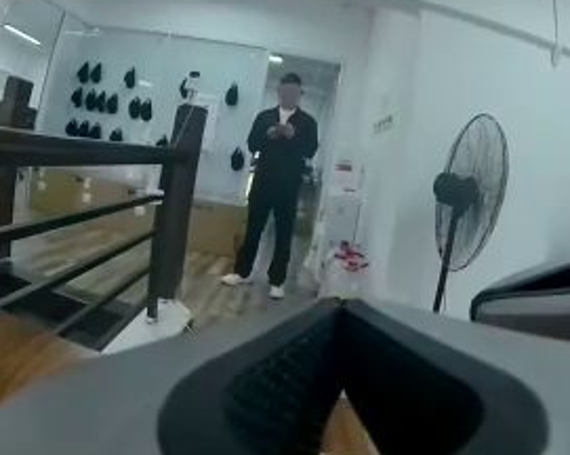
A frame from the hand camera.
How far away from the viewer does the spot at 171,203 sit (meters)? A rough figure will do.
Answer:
Somewhere near 1.63 meters.
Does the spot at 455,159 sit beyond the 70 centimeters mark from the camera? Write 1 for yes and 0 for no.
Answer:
1
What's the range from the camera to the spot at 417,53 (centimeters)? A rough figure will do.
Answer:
I'd say 150 centimeters.
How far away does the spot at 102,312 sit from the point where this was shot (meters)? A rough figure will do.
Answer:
Roughly 1.76 meters from the viewpoint.
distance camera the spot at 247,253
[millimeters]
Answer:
It's roughly 2638 millimeters from the lens.
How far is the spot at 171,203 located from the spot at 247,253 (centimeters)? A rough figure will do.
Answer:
The distance is about 110 centimeters.
